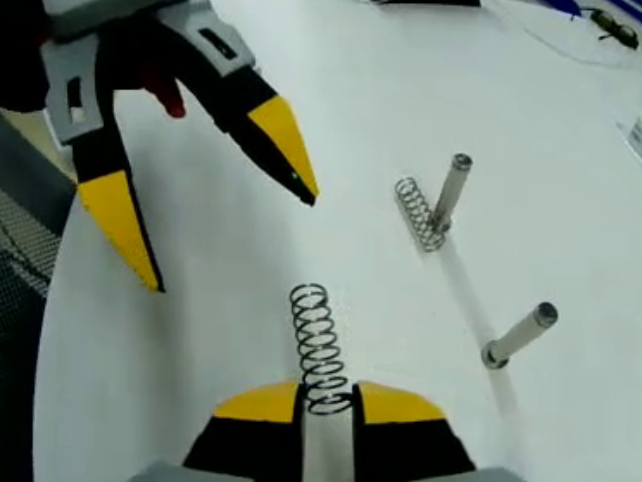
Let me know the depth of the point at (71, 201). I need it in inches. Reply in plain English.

Looking through the camera, the point at (71, 201) is about 9.8 inches away.

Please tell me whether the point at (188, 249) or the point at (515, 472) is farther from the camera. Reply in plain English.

As for the point at (188, 249) and the point at (515, 472), the farther away is the point at (188, 249).

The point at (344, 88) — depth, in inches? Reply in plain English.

Seen from the camera, the point at (344, 88) lies at a depth of 12.9 inches.

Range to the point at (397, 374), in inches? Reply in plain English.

Measured from the camera, the point at (397, 374) is 6.9 inches away.

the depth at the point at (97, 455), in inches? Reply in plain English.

The z-distance from the camera to the point at (97, 455) is 5.5 inches.

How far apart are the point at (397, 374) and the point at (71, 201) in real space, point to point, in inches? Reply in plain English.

From the point at (397, 374) to the point at (71, 201) it is 10.8 inches.

